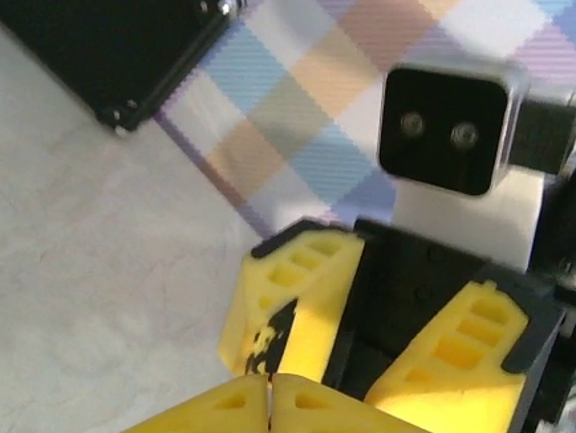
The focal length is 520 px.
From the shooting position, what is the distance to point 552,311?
0.146 meters

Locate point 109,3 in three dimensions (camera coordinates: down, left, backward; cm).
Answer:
(-22.1, 18.5, -52.8)

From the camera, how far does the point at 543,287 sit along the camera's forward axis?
0.519ft

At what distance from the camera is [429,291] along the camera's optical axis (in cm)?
18.4

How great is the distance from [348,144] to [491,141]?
0.542 meters

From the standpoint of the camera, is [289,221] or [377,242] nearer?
[377,242]

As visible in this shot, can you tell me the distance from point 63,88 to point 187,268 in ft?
0.846

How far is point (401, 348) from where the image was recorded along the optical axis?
19.0 cm

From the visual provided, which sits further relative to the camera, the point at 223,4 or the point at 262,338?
the point at 223,4

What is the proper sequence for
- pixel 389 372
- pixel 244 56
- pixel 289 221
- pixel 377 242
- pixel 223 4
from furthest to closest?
1. pixel 289 221
2. pixel 244 56
3. pixel 223 4
4. pixel 377 242
5. pixel 389 372

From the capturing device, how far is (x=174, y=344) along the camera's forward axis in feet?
1.538

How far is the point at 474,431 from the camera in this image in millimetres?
115

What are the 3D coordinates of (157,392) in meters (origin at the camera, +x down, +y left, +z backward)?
(0.143, 0.107, -0.422)

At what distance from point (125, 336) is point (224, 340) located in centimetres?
31.5

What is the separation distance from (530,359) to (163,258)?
446 millimetres

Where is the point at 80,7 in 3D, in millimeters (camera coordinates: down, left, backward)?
(-221, 219, -535)

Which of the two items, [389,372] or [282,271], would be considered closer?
[389,372]

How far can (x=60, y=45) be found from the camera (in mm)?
559

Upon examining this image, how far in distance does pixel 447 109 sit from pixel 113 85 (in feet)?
1.570

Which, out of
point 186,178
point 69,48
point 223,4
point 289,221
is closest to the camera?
point 223,4

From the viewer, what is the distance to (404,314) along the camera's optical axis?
0.620ft

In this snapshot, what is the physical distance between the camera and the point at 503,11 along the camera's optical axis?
602 millimetres

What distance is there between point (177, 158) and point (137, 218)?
0.157m
